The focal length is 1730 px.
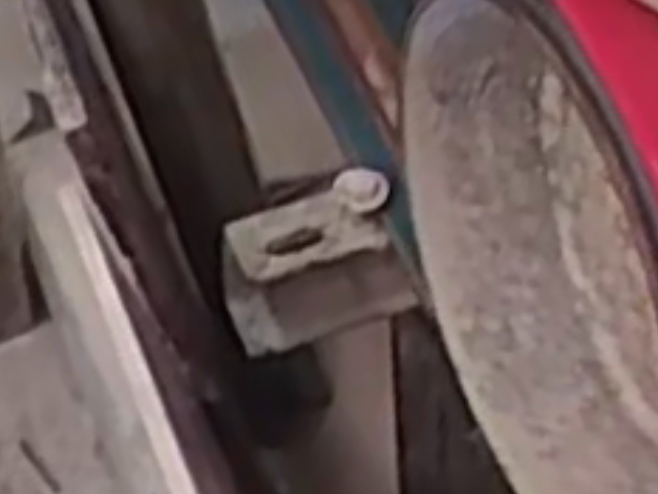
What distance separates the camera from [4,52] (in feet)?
4.20

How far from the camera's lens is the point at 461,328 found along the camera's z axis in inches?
34.17

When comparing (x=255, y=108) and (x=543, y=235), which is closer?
(x=543, y=235)

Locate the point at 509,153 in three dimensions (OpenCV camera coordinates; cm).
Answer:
(9.0, -4.7, 86.8)

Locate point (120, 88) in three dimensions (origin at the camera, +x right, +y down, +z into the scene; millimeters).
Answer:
(-143, -108, 1178)

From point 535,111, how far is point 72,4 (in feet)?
1.25

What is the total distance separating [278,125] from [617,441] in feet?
2.14

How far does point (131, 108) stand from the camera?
119.5 cm

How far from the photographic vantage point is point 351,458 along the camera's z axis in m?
1.41

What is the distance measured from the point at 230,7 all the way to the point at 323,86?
0.41 m

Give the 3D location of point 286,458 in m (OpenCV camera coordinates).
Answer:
(-0.034, 0.169, 1.385)

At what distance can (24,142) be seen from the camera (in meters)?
1.31

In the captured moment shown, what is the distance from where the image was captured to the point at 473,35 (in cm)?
81.9

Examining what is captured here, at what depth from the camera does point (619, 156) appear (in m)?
0.62

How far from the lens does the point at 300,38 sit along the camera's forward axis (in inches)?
42.28

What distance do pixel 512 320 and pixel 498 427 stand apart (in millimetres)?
56

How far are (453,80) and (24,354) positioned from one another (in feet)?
2.22

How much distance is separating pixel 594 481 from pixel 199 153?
1.651 feet

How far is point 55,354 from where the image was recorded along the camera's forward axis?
55.78 inches

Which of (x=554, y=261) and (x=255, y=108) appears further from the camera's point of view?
(x=255, y=108)
